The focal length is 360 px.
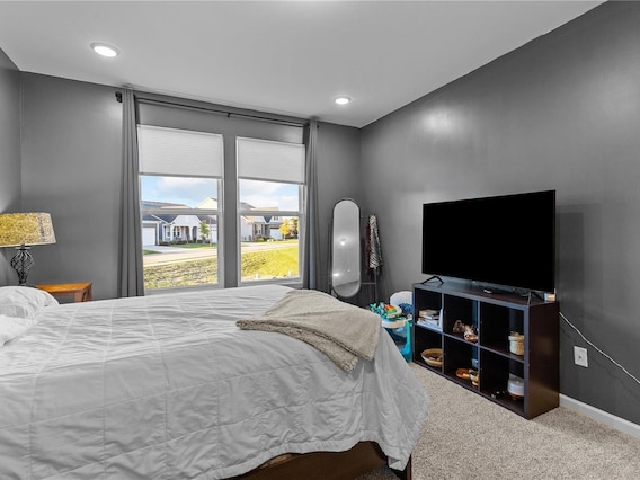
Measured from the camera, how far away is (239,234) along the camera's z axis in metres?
4.07

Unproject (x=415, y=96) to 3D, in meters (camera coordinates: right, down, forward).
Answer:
(0.99, -1.49, 3.69)

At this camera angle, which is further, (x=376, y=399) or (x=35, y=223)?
(x=35, y=223)

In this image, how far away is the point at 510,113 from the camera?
283 centimetres

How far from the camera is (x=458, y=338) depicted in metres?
2.89

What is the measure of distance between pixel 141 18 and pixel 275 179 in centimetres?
213

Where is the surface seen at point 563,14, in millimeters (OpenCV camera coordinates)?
(1606, -1486, 2333)

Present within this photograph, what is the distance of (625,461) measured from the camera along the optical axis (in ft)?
6.12

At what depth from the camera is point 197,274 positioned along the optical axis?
394 centimetres

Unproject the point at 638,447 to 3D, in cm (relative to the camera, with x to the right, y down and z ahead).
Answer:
(179, 117, 198)

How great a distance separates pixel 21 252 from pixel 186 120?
6.26 feet

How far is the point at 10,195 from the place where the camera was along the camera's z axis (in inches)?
115

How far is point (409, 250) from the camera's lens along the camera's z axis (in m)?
3.89

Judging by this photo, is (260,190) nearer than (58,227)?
No

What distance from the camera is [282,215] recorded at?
4397 millimetres

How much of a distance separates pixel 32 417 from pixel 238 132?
11.3ft

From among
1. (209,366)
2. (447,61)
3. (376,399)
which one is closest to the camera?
(209,366)

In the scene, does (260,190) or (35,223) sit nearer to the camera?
(35,223)

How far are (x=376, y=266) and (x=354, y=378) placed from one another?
2744mm

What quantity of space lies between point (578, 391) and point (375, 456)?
1.66 meters

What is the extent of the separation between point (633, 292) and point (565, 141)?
107 cm

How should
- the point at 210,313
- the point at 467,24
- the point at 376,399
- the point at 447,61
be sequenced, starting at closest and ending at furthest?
the point at 376,399 < the point at 210,313 < the point at 467,24 < the point at 447,61

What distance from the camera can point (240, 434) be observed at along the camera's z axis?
4.34ft
